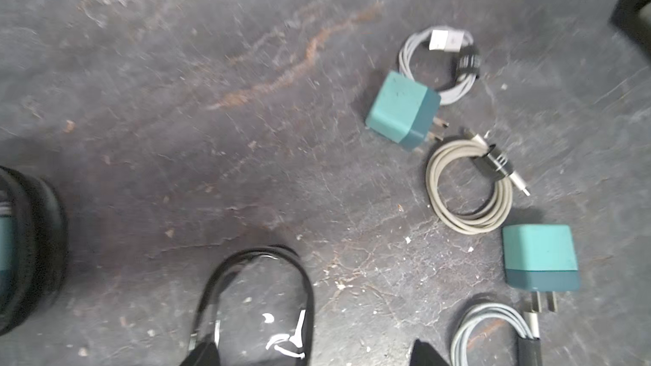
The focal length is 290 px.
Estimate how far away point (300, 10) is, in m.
0.253
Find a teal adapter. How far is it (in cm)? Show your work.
Location: (406, 104)
Edge pixels: (376, 98), (431, 125)
Size in the image = √((431 - 376)² + (125 - 98)²) = 61 px
Physical size ≈ 4.7 cm
Depth = focal length · physical size / size in the image = 290 · 4.7 / 61 = 22.3 cm
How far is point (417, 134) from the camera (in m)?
0.219
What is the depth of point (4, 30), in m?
0.230
